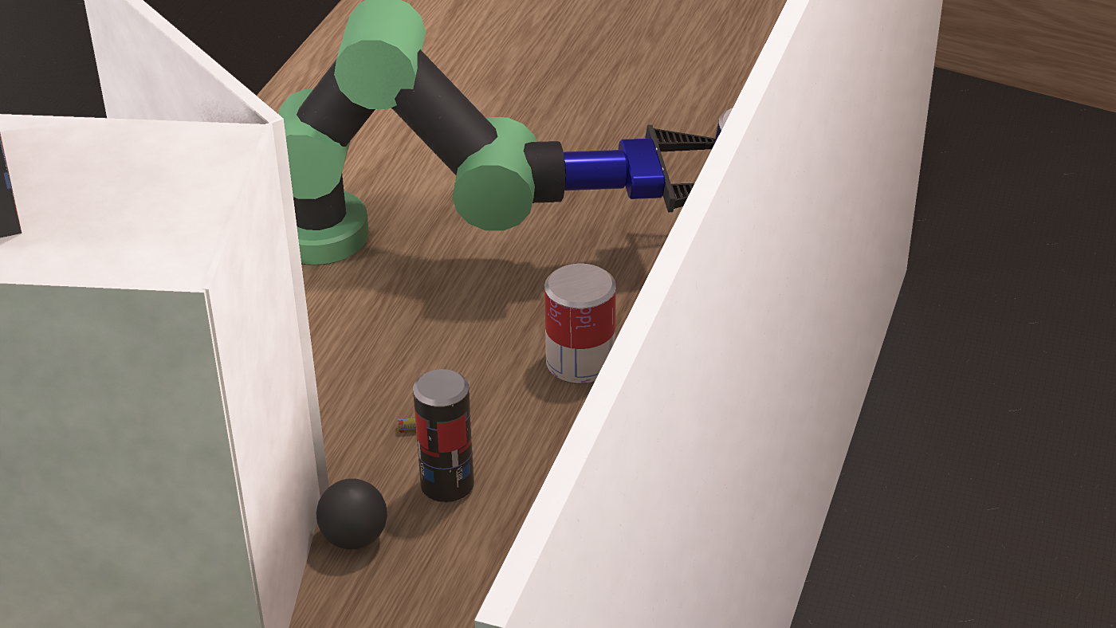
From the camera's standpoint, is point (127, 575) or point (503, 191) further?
point (503, 191)

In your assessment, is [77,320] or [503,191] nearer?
[77,320]

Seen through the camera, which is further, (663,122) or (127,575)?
(663,122)

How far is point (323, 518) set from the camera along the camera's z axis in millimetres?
1723

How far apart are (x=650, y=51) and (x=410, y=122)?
1.934ft

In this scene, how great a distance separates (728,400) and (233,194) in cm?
56.6

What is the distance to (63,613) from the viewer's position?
1.587 meters

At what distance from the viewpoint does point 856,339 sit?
2772 mm

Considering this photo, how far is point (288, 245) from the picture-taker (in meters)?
1.609

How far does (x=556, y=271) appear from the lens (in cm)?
191.4

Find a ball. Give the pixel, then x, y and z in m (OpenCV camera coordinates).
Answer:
(351, 514), at (-0.192, 0.187, 1.713)

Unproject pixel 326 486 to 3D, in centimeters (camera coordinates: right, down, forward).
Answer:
(-22.7, 16.9, 179.7)

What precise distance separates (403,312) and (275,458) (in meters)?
0.470

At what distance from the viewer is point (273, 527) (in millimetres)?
1600

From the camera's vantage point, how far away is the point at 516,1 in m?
2.585

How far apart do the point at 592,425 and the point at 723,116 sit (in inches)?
31.20

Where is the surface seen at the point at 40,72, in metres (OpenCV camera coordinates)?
(-1.108, -0.518, 3.929)

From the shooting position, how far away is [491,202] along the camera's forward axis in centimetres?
196.8
